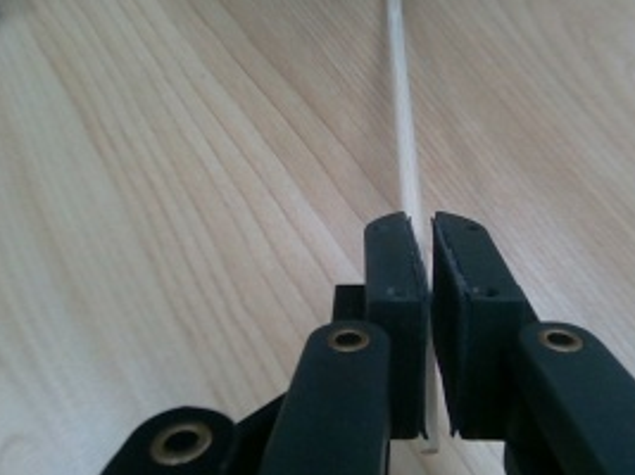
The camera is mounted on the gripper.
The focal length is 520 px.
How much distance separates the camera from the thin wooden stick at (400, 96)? 18 cm
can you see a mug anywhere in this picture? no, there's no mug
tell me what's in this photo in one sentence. a black gripper with its jaws close together around a thin, pale stick, over a light wood-grain surface.
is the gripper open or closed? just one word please closed
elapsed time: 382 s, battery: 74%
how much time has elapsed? 382 seconds
